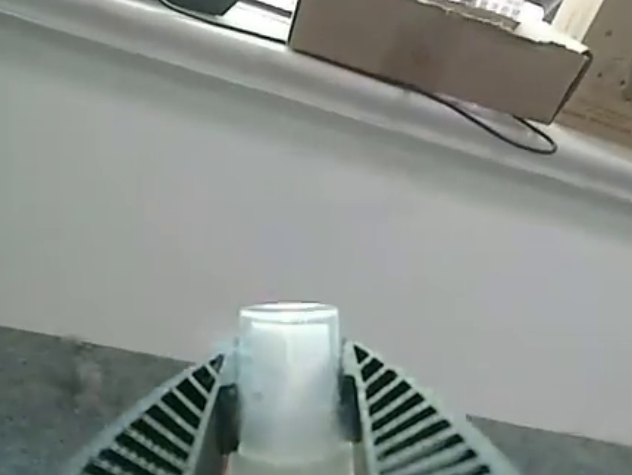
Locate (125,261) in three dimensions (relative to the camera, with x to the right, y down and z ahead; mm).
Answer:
(-162, 20, 556)

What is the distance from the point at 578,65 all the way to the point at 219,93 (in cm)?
26.4

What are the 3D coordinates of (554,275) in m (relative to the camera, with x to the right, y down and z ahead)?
(0.218, 0.035, 0.623)

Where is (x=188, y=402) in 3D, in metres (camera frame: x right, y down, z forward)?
(-0.023, 0.030, 0.117)

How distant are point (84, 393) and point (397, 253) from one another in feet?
0.940

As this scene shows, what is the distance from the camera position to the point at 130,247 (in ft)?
1.812

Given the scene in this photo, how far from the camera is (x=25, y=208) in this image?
527mm

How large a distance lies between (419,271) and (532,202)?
4.43 inches

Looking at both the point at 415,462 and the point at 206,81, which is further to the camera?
the point at 206,81

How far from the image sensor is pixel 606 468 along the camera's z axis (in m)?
0.678

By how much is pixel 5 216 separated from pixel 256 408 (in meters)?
0.469

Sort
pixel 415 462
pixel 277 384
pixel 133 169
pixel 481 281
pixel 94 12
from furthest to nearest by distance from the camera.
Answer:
pixel 481 281, pixel 133 169, pixel 94 12, pixel 277 384, pixel 415 462

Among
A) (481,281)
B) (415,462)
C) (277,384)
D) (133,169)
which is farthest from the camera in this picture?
(481,281)

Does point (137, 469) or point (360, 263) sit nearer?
point (137, 469)

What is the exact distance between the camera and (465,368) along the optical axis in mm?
650

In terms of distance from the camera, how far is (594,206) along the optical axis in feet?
1.969

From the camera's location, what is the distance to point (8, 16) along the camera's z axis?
470 millimetres

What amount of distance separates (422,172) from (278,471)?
0.459 metres

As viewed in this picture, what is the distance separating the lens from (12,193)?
0.521m

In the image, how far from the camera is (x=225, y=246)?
1.851 ft

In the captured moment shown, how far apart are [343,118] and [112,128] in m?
0.182

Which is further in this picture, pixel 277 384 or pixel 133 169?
pixel 133 169

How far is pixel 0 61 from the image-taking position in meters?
0.483
